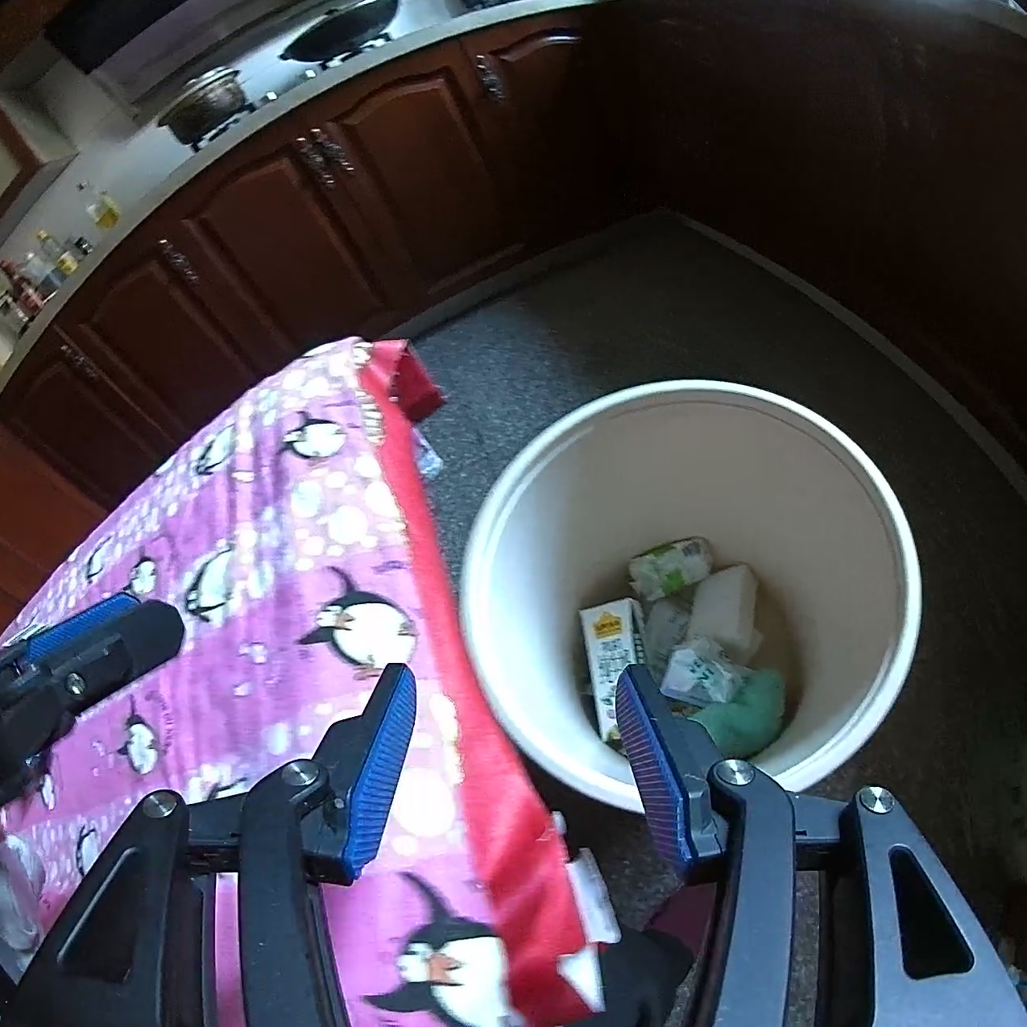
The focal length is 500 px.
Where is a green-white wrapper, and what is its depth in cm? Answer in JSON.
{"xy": [669, 565], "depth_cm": 46.9}
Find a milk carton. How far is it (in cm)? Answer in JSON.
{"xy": [609, 641], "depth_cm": 43.0}
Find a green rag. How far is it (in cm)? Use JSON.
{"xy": [746, 706], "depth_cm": 37.3}
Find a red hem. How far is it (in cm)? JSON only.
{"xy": [472, 706], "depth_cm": 20.4}
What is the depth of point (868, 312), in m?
0.72
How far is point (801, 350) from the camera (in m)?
0.84
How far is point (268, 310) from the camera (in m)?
1.05
